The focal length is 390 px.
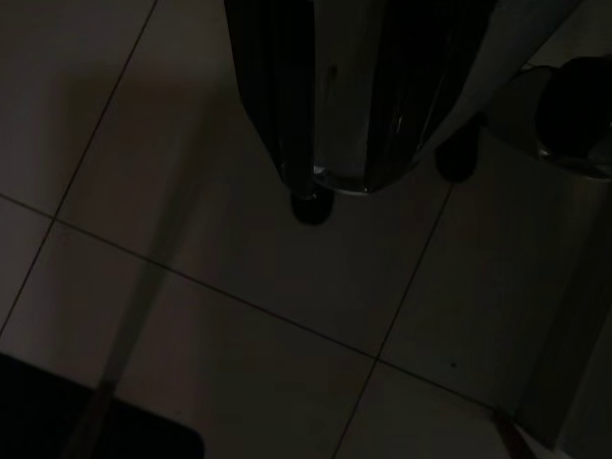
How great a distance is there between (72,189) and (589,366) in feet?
2.893

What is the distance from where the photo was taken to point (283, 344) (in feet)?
2.231

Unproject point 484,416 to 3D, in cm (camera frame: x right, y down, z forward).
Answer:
(32.7, 34.3, 69.9)

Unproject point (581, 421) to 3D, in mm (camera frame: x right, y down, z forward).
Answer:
(412, 287, 569)

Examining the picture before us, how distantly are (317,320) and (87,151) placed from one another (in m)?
0.489

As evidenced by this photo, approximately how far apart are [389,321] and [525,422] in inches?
11.19

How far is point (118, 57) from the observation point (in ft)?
2.171

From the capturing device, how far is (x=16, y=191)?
2.126ft

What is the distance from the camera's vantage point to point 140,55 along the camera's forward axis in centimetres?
66.5

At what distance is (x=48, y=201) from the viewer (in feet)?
2.137

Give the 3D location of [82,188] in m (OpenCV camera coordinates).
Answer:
(-0.379, -0.070, 0.656)

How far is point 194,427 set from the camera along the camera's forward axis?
2.223ft

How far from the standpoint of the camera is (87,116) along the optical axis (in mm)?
659

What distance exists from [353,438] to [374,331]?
0.202 meters

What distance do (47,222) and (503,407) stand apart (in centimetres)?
87.4

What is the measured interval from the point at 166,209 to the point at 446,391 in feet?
1.948

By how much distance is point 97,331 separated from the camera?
0.659m

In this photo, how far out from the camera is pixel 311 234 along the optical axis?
67.7 centimetres
